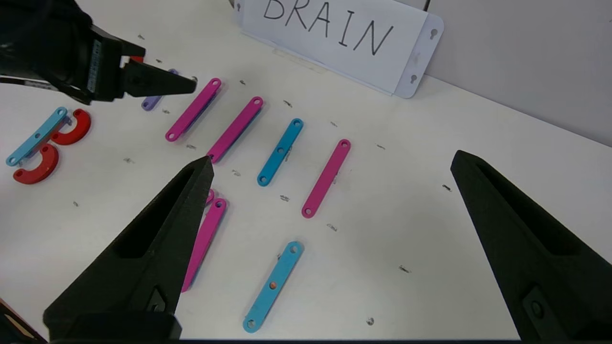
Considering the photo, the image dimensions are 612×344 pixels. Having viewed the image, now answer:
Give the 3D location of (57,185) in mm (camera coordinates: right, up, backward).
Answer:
(-381, -15, -470)

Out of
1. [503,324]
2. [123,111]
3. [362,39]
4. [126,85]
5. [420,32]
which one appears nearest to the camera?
[126,85]

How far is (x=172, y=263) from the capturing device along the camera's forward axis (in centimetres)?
10.0

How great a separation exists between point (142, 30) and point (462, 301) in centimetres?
68.5

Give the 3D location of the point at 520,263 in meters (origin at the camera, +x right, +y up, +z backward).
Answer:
(0.062, -0.026, -0.090)

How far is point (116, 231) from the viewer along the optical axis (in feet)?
1.430

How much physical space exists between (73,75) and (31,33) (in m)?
0.045

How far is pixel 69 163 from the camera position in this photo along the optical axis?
0.483 m

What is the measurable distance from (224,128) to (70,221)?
25.8 cm

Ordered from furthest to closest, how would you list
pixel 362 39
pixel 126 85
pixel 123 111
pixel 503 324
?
1. pixel 123 111
2. pixel 362 39
3. pixel 503 324
4. pixel 126 85

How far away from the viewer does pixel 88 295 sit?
0.076 m

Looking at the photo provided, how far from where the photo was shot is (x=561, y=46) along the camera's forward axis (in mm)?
359

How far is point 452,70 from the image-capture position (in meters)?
0.463

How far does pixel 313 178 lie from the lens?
0.444 meters

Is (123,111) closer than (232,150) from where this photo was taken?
No

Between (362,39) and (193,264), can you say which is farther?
(362,39)

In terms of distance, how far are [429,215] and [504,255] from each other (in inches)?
13.02

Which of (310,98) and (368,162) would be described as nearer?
(368,162)

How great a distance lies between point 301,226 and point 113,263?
13.37 inches

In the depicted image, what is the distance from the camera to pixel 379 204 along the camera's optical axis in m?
0.422

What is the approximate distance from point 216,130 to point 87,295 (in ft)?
1.417

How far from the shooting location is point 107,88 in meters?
0.320

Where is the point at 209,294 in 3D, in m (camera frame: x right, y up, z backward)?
(-0.125, -0.151, -0.394)
